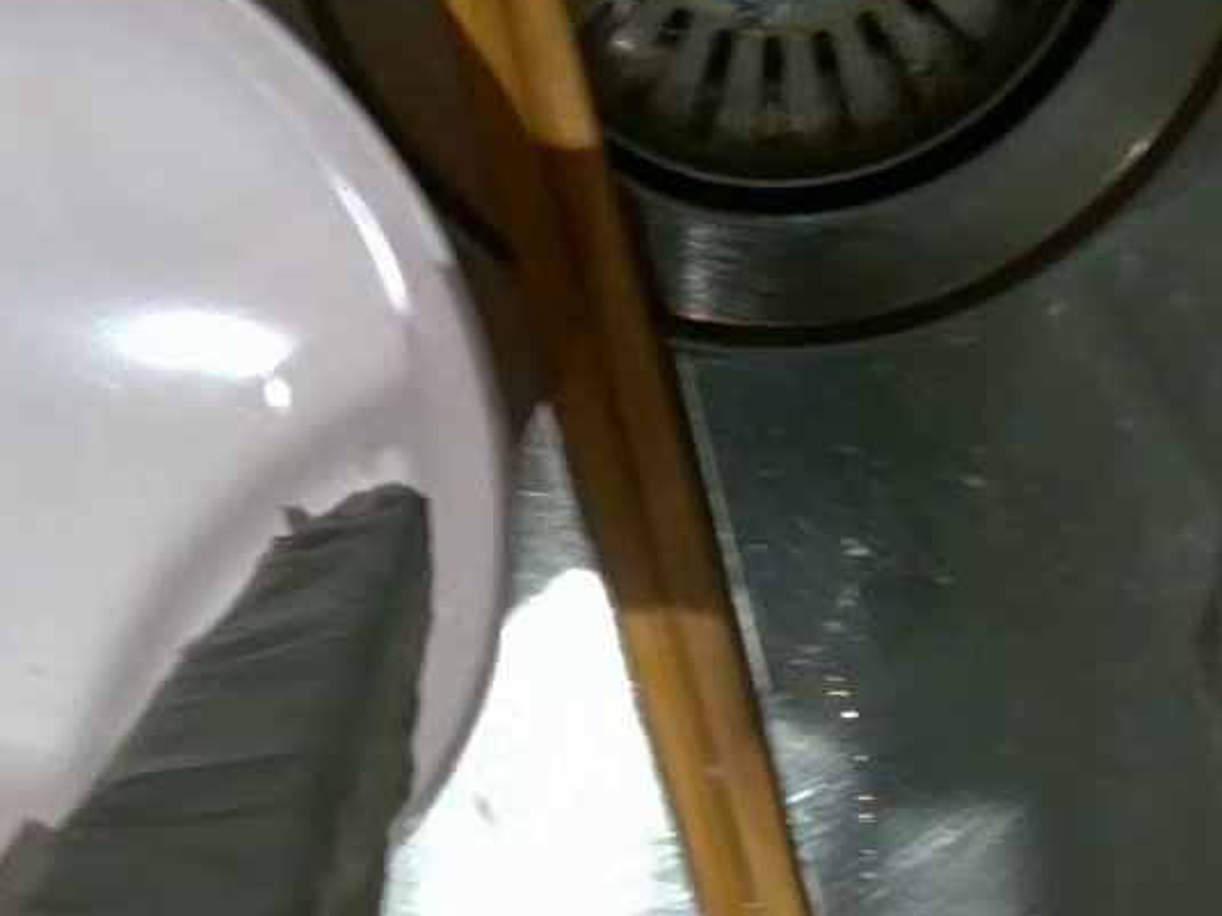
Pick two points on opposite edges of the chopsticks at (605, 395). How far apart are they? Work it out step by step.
Physical size ≈ 1.5 cm
Edge pixels: (555, 409), (670, 377)
Apparent size = √((670 - 555)² + (409 - 377)²) = 119 px
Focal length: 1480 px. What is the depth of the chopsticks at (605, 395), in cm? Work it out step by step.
Depth = focal length × physical size / apparent size = 1480 × 1.5 / 119 = 18.7 cm
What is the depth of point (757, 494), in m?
0.200
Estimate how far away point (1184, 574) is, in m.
0.218
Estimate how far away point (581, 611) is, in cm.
20.5
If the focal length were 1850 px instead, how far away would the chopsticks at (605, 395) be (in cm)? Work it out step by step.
Depth = focal length × physical size / apparent size = 1850 × 1.5 / 119 = 23.3 cm
